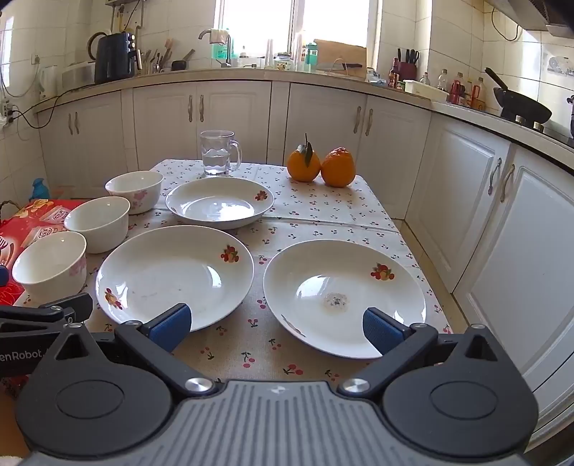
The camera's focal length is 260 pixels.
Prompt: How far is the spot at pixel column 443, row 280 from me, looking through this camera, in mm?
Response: 1033 millimeters.

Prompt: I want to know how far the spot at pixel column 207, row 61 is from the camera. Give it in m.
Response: 1.412 meters.

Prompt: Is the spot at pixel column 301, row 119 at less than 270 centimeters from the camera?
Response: Yes.

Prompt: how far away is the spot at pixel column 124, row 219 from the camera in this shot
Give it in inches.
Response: 13.0 inches.

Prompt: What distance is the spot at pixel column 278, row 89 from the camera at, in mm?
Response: 1119 millimeters.

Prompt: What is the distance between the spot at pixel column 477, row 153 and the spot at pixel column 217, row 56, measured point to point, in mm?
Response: 1551 millimeters.

